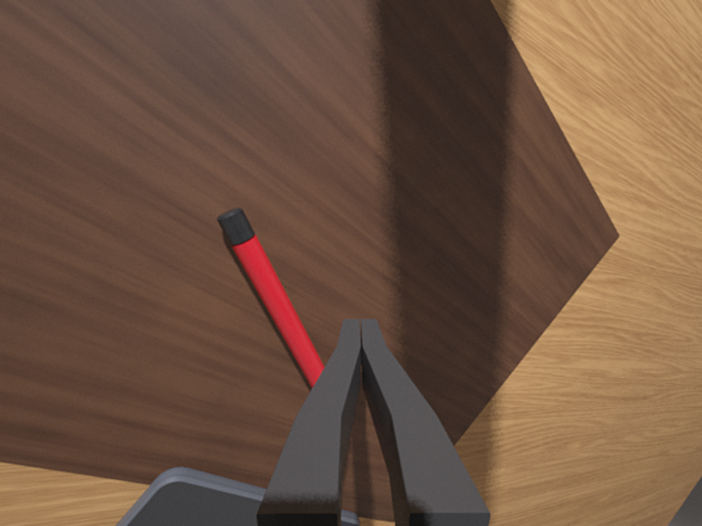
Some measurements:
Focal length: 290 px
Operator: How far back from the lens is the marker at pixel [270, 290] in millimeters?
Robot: 135
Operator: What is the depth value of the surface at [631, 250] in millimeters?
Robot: 248
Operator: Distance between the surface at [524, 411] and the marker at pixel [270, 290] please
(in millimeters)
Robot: 264
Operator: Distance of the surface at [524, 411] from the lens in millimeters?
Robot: 267
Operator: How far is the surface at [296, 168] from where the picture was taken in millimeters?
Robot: 133
